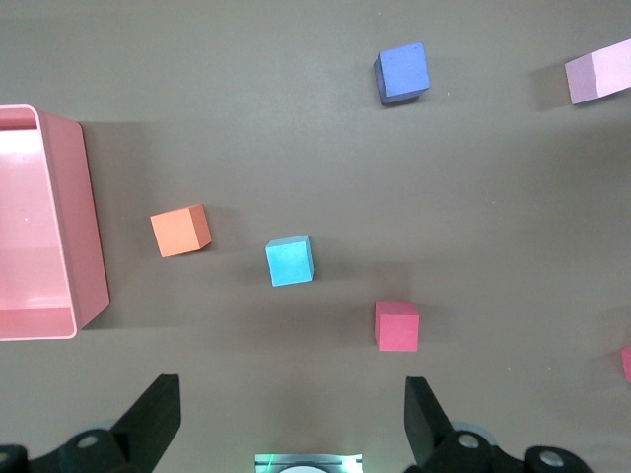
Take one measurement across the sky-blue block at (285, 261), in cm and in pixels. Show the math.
Actual size ≈ 6.1 cm
Opposite edges: (269, 264), (311, 257)
Size in the image = √((311 − 269)² + (264 − 257)²) = 43 px
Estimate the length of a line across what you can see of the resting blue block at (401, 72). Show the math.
Actual size ≈ 6.7 cm
Opposite edges: (376, 79), (426, 67)
Size in the image = √((426 − 376)² + (79 − 67)²) = 51 px
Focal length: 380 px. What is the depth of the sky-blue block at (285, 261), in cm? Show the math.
Distance from the camera = focal length × actual size / size in the image = 380 × 6.1 / 43 = 53.9 cm
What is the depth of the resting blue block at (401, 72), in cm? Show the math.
Distance from the camera = focal length × actual size / size in the image = 380 × 6.7 / 51 = 49.9 cm
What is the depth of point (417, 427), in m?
0.132
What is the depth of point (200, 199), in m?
0.602
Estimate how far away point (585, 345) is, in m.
0.630
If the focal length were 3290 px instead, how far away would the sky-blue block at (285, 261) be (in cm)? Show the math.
Distance from the camera = focal length × actual size / size in the image = 3290 × 6.1 / 43 = 466.7 cm
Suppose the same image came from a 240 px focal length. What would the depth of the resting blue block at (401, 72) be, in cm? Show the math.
Distance from the camera = focal length × actual size / size in the image = 240 × 6.7 / 51 = 31.5 cm
